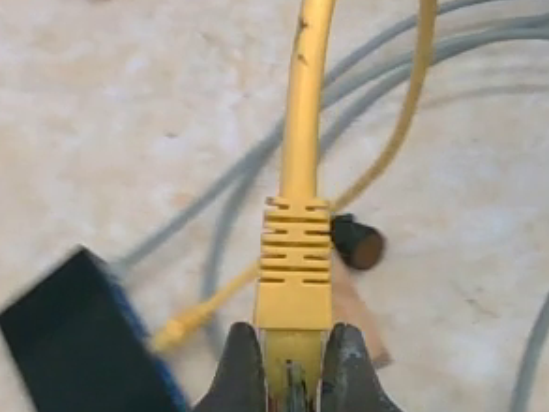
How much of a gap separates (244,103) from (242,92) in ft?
0.034

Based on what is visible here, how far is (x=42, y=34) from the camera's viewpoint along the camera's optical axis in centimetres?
64.0

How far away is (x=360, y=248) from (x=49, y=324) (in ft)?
0.566

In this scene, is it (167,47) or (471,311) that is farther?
(167,47)

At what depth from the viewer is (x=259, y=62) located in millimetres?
555

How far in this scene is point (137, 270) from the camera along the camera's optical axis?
479 mm

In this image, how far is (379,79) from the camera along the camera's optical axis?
0.514 m

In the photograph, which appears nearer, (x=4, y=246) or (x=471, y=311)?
(x=471, y=311)

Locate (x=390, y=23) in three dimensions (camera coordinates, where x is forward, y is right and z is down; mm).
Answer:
(542, 78, -121)

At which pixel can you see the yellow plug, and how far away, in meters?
(295,283), 0.132 meters

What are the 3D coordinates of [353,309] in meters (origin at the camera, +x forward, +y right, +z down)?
(0.409, 0.040, 0.053)

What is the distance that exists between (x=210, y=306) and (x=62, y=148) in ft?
0.623

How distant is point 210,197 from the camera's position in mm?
492

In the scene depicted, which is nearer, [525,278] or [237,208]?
[525,278]

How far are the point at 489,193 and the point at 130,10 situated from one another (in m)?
0.326

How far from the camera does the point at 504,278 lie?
41.0cm

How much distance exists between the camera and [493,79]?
0.489m

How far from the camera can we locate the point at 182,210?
0.489 m
